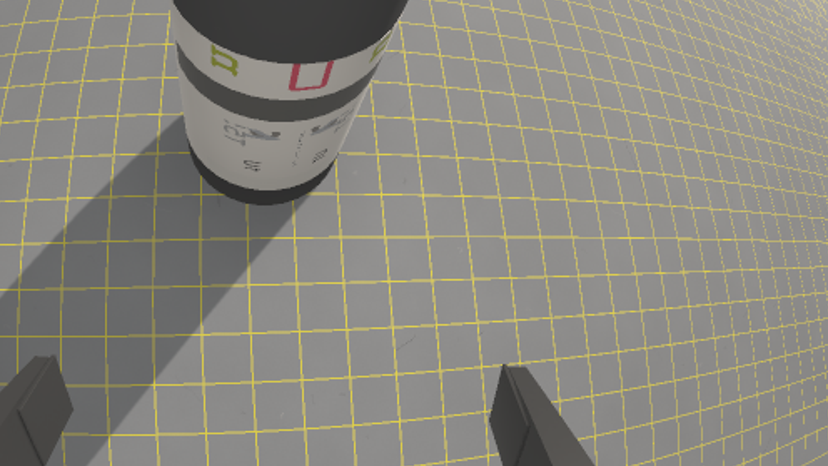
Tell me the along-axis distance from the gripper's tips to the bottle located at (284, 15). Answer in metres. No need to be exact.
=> About 0.03 m.
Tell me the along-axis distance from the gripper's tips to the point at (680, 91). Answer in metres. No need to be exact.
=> About 0.19 m.
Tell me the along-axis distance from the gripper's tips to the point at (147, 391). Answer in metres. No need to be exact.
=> About 0.06 m.
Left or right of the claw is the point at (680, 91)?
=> Right.
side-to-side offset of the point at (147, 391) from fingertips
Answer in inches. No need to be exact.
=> Left 2 in.
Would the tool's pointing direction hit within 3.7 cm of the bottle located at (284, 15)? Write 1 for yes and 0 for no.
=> 0
